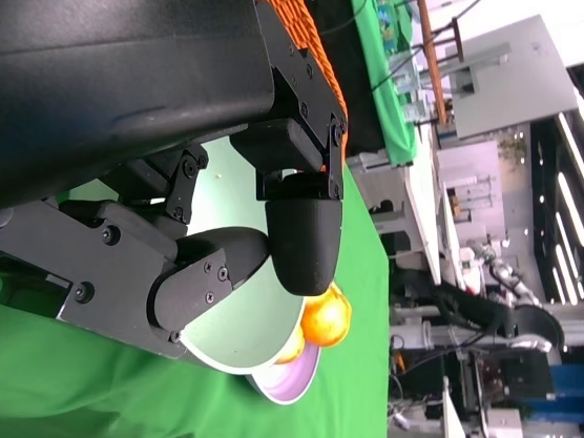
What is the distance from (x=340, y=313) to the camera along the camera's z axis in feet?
1.424

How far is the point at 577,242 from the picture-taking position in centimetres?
413.5

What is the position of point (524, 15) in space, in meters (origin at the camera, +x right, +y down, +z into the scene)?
(0.899, -0.788, 1.602)

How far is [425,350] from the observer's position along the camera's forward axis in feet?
7.984

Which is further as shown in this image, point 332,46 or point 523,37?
point 523,37

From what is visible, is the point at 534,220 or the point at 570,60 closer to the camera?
the point at 570,60

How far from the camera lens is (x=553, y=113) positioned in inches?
44.70

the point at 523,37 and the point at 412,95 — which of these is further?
the point at 523,37

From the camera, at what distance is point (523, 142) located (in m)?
4.076

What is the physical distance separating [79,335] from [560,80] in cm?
137.8

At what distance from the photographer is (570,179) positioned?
411.9 cm

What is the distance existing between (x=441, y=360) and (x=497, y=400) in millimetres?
888

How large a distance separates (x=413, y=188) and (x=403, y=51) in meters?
0.420

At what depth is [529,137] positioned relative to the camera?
159.55 inches

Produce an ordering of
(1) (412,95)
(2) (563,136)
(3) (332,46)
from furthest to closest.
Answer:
1. (2) (563,136)
2. (1) (412,95)
3. (3) (332,46)

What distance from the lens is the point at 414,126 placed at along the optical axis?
1.060 metres

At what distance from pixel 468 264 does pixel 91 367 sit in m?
2.637

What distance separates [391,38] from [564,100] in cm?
56.6

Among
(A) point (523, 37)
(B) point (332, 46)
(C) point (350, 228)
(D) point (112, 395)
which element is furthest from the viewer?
(A) point (523, 37)

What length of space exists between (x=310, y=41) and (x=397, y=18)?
0.671 m

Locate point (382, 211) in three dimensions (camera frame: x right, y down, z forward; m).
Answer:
(0.428, -0.034, 1.956)

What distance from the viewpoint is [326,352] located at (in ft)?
1.917

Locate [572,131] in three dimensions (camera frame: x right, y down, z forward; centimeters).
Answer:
(271.7, -84.2, 400.0)
